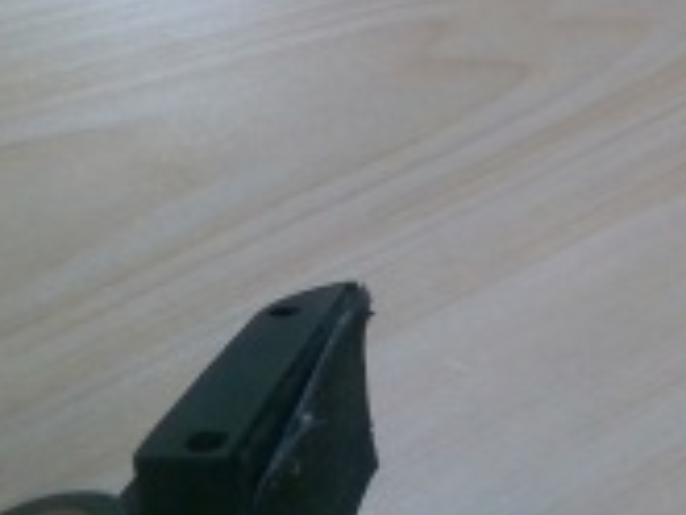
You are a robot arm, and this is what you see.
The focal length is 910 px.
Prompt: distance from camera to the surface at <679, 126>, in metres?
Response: 0.208 metres

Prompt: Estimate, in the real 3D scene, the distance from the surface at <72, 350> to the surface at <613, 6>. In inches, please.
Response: 6.2 inches

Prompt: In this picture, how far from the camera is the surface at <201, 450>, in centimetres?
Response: 7.4 centimetres

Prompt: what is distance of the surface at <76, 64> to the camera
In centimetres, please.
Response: 20.8 centimetres

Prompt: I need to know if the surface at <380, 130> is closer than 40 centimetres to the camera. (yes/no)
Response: yes

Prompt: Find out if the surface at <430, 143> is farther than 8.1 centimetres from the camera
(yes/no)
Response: yes

